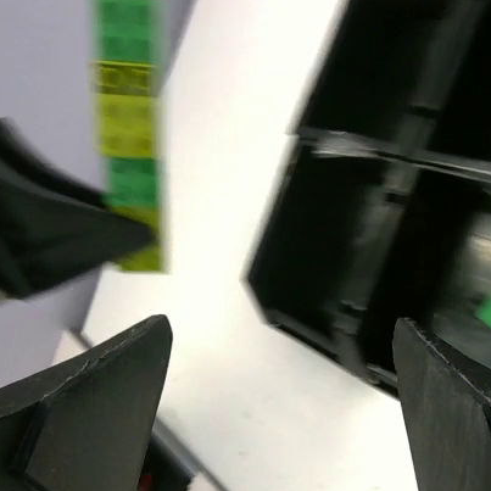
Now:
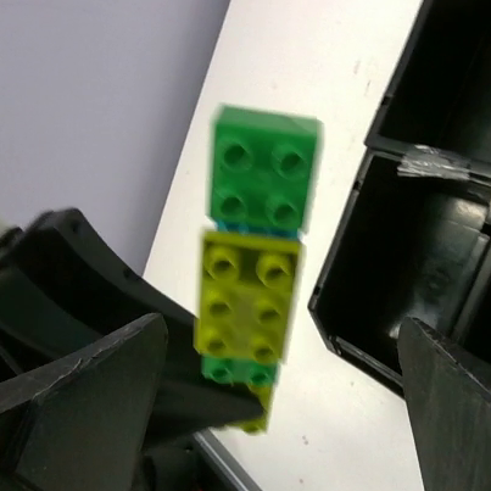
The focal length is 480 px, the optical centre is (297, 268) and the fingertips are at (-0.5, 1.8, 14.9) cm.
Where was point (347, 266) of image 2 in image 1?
[282, 243]
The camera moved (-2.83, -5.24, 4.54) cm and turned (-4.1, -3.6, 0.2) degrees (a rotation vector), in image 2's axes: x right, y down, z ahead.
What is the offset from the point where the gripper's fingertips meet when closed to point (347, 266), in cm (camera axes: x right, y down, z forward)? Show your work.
Same point in image 1: (282, 243)
Lens distortion: small
Without the rotation = (282, 243) rotated by (4.1, 3.6, -0.2) degrees = (312, 208)
Disparity in y = 208 - 266 = -58 px
Pixels from centre = 208 - 268 = -60 px
Depth = (focal length · move down - pixels from centre · move ahead) / disparity = (480 · (-5.24) - (-60) · 4.54) / (-58) = (-2515.2 - (-272.4)) / (-58) = -2242.8 / (-58) = 38.7 cm
Right of the camera = (x - centre x) · depth / focal length = (347 - 297) · 38.7 / 480 = 4.0 cm
Down from the camera = (y - centre y) · depth / focal length = (266 - 268) · 38.7 / 480 = -0.2 cm
Offset = (right, down, depth) - fingertips = (4.0, -0.2, 38.7) - (-0.5, 1.8, 14.9) = (4.5, -2.0, 23.8) cm
If I closed now, would that point be between the fingertips? no
